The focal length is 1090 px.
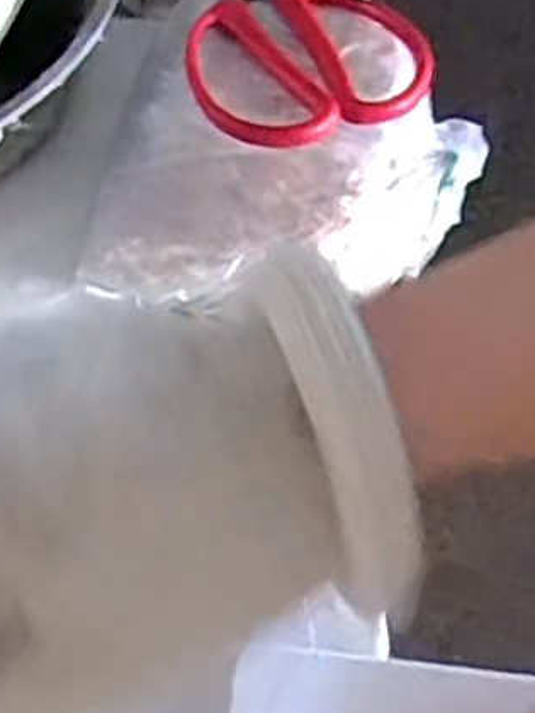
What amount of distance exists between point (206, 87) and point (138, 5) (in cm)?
13.4

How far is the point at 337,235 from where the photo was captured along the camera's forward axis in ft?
1.40

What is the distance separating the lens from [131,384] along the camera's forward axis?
0.19 m

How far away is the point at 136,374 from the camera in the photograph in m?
0.19

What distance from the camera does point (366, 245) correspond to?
17.04 inches

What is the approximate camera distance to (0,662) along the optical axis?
0.19 metres

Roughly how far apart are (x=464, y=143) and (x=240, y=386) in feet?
1.01

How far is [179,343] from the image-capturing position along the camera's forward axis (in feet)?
0.67

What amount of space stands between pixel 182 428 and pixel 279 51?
297mm

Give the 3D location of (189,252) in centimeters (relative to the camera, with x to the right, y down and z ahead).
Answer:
(-3.0, -4.0, 42.5)

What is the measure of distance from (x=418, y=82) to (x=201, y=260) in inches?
4.37

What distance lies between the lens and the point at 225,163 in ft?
1.42

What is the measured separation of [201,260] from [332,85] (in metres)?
0.09

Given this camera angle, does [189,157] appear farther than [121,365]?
Yes

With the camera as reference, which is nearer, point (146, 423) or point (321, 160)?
point (146, 423)

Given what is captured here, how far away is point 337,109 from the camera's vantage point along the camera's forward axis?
426 millimetres

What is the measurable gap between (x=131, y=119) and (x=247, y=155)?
5.7 centimetres

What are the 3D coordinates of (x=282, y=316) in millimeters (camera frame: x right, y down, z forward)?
(3, -7, 202)

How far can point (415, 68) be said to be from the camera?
43.7 centimetres

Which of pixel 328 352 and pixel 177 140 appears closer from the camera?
pixel 328 352

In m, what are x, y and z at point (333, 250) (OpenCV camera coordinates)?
(0.026, -0.042, 0.428)
